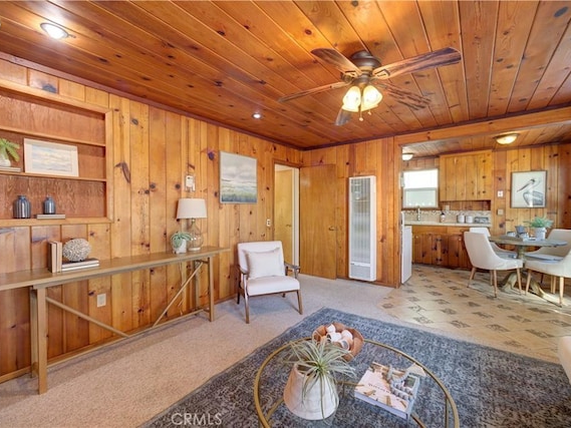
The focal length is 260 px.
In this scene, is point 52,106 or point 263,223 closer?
point 52,106

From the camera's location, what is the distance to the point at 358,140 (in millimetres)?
4480

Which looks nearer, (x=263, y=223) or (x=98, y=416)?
(x=98, y=416)

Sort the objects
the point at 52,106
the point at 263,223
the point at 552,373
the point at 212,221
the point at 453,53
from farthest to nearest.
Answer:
the point at 263,223, the point at 212,221, the point at 52,106, the point at 552,373, the point at 453,53

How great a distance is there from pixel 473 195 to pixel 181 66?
19.0 feet

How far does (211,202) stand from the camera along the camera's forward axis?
3.48 meters

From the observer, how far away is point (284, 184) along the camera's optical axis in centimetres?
548

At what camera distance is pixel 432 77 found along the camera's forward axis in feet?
7.52

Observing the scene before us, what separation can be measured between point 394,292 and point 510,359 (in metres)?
1.83

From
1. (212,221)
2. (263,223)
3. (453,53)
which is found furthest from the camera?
(263,223)

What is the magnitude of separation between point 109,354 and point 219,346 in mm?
942

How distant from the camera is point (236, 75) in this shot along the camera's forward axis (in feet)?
7.56

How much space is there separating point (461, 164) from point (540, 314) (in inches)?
131

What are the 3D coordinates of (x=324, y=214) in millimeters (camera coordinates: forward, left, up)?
(4772, -731, 0)

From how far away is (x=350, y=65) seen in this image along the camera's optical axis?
1.72 m

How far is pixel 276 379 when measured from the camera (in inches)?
75.3

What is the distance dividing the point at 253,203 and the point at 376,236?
2135mm

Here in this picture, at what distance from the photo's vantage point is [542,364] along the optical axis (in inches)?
80.1

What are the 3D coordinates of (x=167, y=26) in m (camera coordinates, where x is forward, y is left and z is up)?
(1.68, 0.76, 1.21)

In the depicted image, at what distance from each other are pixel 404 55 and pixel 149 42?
6.19 ft

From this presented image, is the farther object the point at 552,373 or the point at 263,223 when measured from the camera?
the point at 263,223

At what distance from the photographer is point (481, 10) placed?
4.95ft

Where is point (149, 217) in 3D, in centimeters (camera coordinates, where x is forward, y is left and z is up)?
(286, 149, -3)
